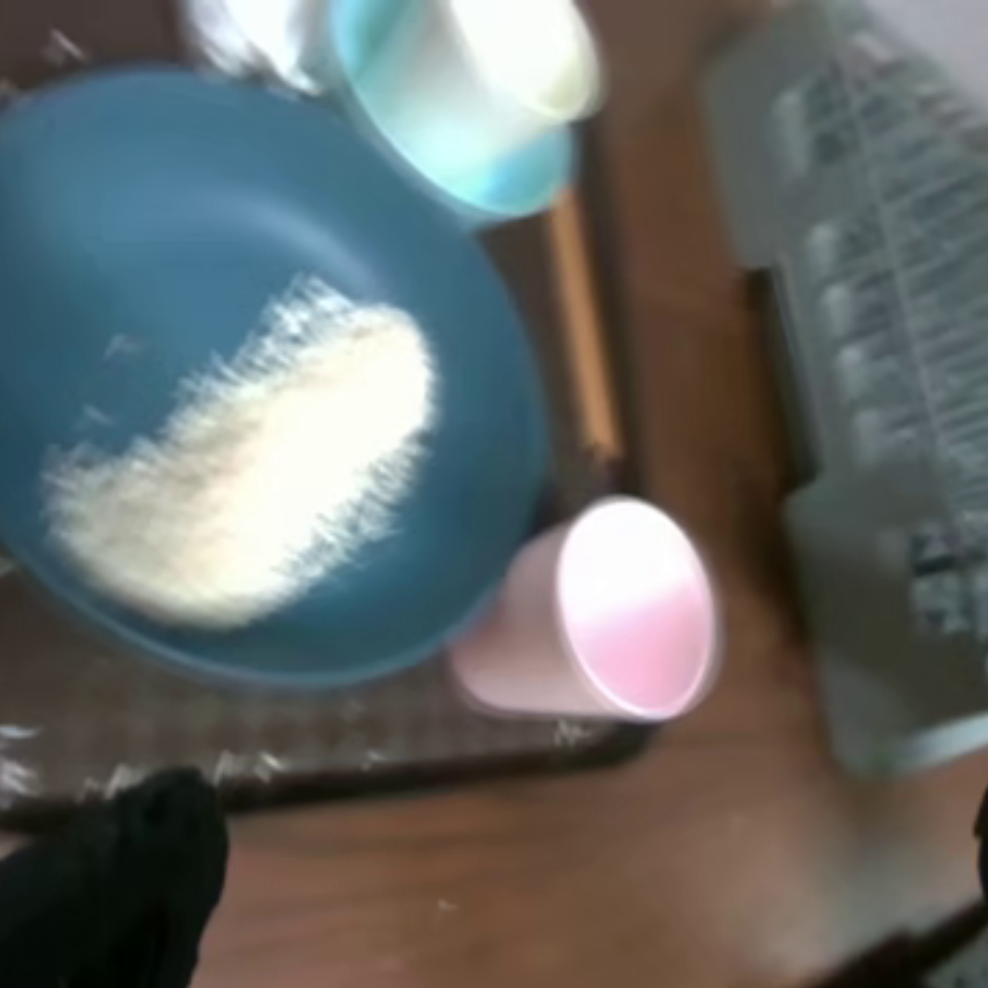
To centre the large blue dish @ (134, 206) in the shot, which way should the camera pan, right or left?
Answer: left
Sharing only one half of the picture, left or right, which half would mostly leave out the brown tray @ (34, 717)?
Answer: right
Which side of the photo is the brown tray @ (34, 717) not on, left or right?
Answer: right
